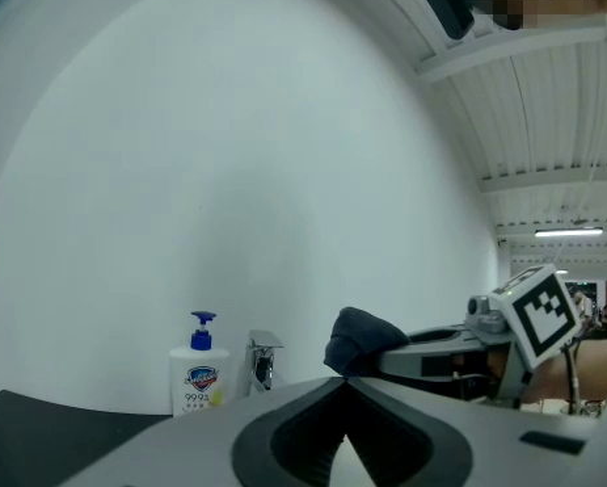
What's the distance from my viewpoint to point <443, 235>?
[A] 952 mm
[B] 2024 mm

A

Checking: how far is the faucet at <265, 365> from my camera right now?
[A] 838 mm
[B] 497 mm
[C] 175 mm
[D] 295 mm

D

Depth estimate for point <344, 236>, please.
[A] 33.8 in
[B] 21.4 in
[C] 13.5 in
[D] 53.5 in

B

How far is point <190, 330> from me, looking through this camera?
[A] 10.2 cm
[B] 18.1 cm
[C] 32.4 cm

C

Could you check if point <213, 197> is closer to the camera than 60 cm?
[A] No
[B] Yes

B

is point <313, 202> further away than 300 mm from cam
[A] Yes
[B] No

A

